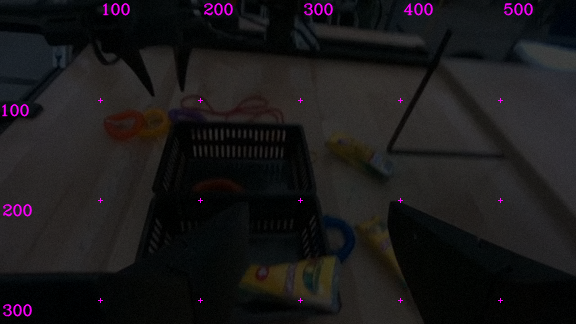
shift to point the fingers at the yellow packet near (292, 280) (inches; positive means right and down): [-0.3, 4.2]
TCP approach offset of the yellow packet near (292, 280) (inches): 3.2
